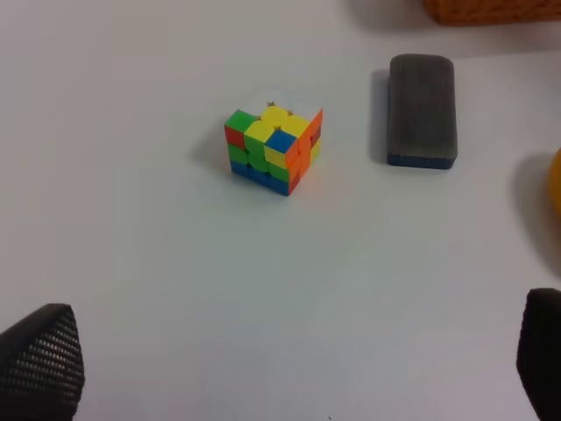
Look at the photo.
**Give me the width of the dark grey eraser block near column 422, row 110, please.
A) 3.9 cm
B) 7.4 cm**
A

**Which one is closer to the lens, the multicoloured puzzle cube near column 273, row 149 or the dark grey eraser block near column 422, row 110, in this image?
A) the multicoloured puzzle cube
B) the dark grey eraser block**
A

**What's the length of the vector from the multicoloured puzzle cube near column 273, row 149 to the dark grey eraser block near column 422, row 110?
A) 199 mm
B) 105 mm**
B

